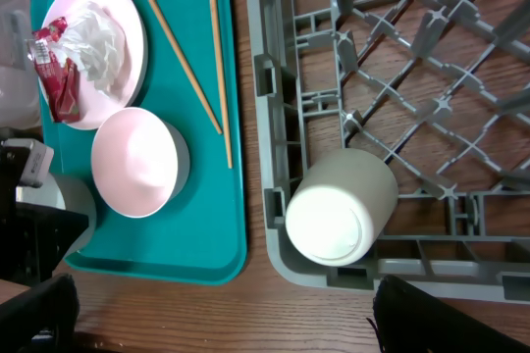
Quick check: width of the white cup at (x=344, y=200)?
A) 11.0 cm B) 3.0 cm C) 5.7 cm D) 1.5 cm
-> C) 5.7 cm
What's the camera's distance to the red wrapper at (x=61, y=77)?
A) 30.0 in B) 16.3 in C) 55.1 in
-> B) 16.3 in
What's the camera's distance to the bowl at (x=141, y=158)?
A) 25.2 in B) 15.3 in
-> B) 15.3 in
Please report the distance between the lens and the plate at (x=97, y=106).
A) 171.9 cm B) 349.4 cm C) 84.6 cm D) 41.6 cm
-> D) 41.6 cm
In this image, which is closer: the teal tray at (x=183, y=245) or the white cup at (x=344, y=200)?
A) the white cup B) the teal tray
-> A) the white cup
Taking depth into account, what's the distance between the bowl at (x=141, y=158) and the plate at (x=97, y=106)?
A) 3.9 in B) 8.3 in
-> A) 3.9 in
